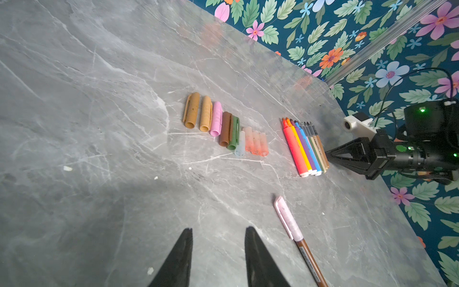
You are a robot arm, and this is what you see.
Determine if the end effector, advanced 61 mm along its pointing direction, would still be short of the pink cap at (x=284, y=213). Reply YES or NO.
YES

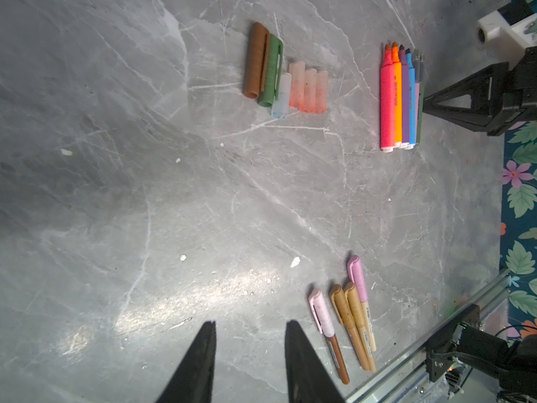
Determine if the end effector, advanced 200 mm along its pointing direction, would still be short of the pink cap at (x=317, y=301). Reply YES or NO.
NO

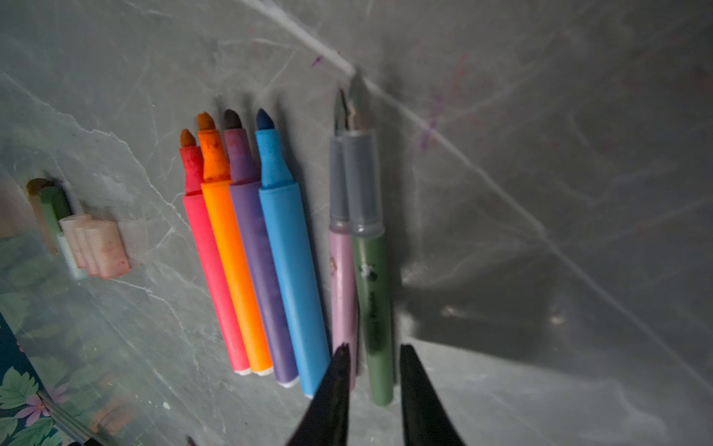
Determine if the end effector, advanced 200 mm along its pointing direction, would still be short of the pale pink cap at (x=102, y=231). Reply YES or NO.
NO

